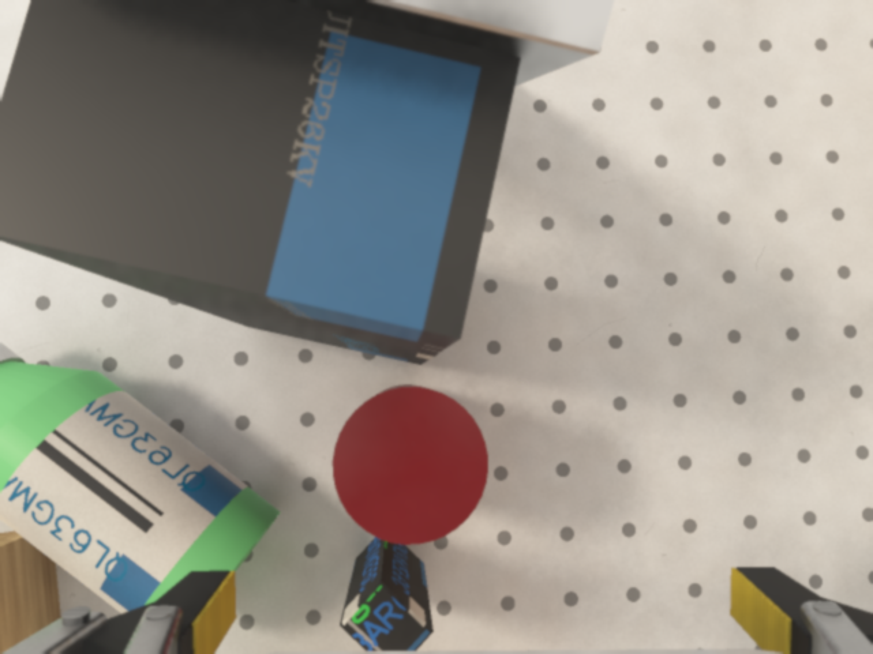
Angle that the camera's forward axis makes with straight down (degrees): 6
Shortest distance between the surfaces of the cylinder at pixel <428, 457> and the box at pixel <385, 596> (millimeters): 14
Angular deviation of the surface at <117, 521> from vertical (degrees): 81
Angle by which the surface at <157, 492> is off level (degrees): 36
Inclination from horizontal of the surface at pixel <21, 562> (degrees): 90
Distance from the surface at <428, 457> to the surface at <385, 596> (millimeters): 43
